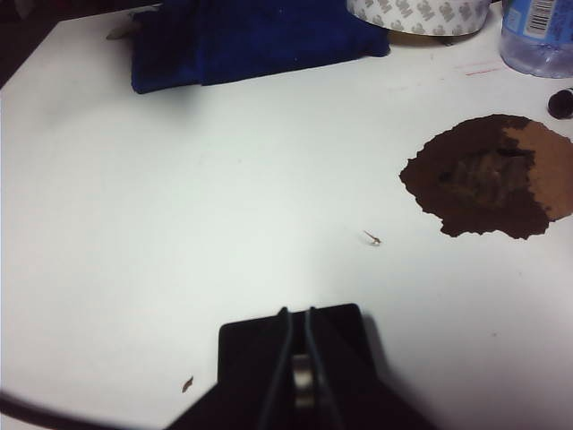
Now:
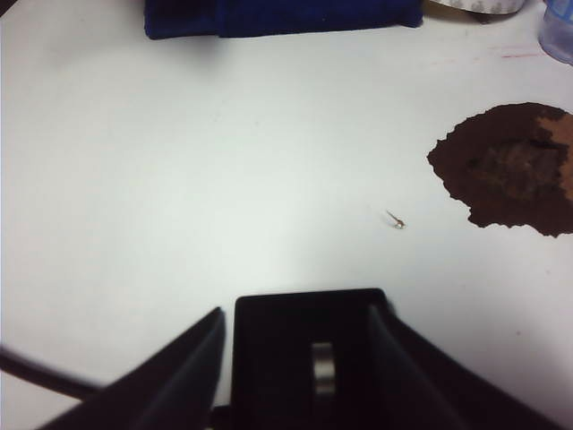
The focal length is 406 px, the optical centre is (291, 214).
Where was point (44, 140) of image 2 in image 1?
[42, 196]
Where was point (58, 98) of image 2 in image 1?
[54, 157]
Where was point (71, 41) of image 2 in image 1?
[65, 103]
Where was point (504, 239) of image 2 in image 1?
[476, 246]
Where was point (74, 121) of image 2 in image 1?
[70, 176]
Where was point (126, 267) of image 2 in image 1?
[119, 307]
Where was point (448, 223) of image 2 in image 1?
[422, 236]
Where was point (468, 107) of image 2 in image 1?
[435, 124]
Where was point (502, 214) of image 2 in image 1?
[474, 222]
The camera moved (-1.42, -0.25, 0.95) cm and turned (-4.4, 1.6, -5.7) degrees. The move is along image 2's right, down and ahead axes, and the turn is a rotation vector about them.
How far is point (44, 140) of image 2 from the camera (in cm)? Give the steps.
Match in image 1: (42, 196)
Lens distortion: small
With the camera's turn undone = (42, 196) rotated by (4.4, -1.6, 5.7) degrees = (29, 138)
Parallax in x = 29 − 44 = -15 px
Pixels from centre = 29 − 291 = -262 px
Depth = (focal length × move right − pixels from centre × move ahead) / parallax = (406 × (-1.42) − (-262) × 0.95) / (-15) = (-576.52 − (-248.9)) / (-15) = -327.62 / (-15) = 21.8 cm
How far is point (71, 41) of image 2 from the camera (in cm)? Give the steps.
Match in image 1: (65, 103)
Lens distortion: small
With the camera's turn undone = (65, 103) rotated by (4.4, -1.6, 5.7) degrees = (58, 43)
Parallax in x = 58 − 71 = -13 px
Pixels from centre = 58 − 291 = -233 px
Depth = (focal length × move right − pixels from centre × move ahead) / parallax = (406 × (-1.42) − (-233) × 0.95) / (-13) = (-576.52 − (-221.35)) / (-13) = -355.17 / (-13) = 27.3 cm
